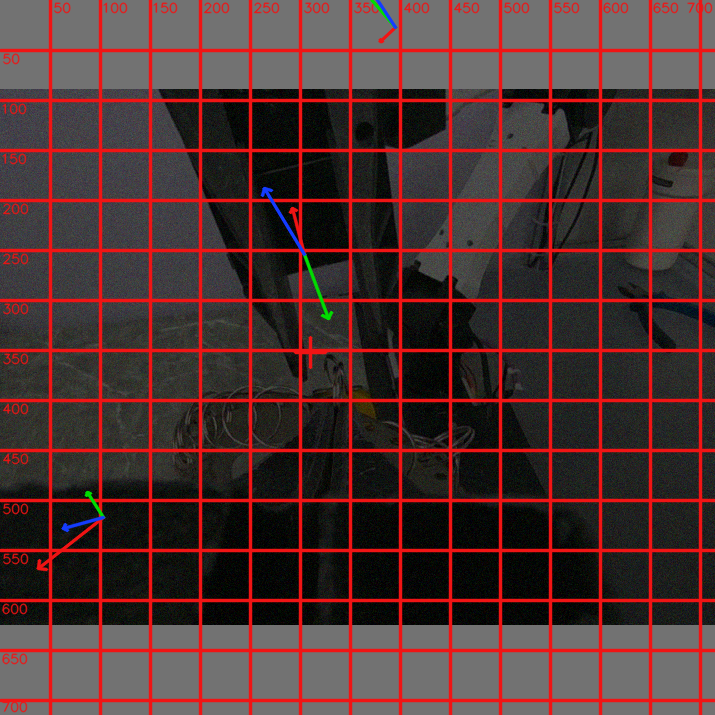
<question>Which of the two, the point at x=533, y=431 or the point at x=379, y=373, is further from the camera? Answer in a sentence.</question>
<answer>Of the point at x=533, y=431 and the point at x=379, y=373, the camera is farther from the point at x=379, y=373.</answer>
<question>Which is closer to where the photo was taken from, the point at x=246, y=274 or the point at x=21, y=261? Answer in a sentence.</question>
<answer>From the camera's viewpoint, the closer of the point at x=246, y=274 and the point at x=21, y=261 is the point at x=246, y=274.</answer>
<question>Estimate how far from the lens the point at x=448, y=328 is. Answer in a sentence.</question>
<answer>The point at x=448, y=328 lies at roughly 17.1 in from the camera.</answer>
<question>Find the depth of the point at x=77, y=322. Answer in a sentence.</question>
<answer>The z-distance from the camera to the point at x=77, y=322 is 29.8 in.</answer>
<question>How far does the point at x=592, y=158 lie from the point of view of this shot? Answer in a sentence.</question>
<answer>The z-distance from the camera to the point at x=592, y=158 is 25.6 in.</answer>
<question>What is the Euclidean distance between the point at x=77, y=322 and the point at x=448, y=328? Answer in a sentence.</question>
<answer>The point at x=77, y=322 and the point at x=448, y=328 are 26.1 in apart.</answer>
